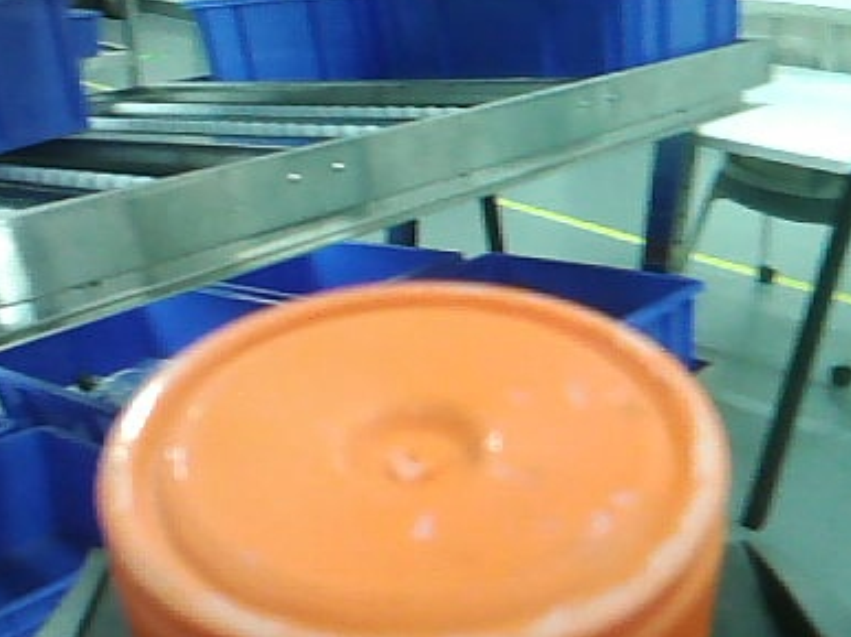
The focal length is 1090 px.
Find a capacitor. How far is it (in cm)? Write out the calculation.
Position in the image: (415, 534)
Edges: (117, 584), (717, 584)
Size in the image = 717 − 117 = 600 px
Real size ≈ 4.2 cm
Depth = focal length × real size ÷ size in the image = 1090 × 4.2 ÷ 600 = 7.6 cm
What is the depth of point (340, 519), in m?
0.075
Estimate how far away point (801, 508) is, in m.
2.552
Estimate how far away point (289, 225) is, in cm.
92.8
